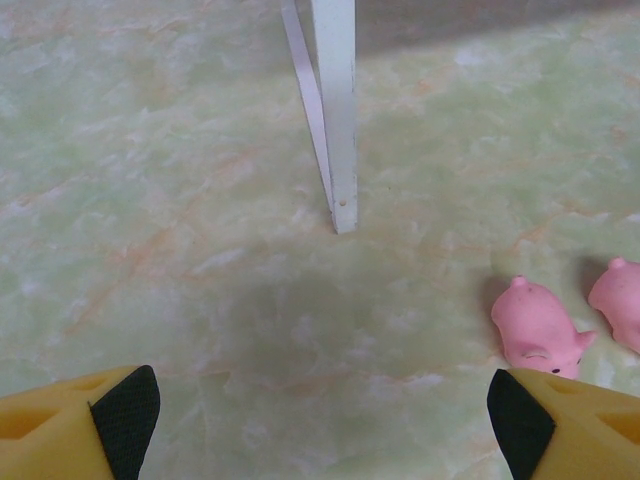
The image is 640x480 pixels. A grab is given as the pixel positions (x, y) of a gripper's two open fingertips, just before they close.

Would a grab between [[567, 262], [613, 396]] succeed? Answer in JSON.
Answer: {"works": false, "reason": "slips"}

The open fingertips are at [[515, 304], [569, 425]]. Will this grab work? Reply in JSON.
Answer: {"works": false, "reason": "finger_hits_object"}

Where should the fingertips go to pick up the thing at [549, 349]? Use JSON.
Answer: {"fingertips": [[474, 343], [583, 318]]}

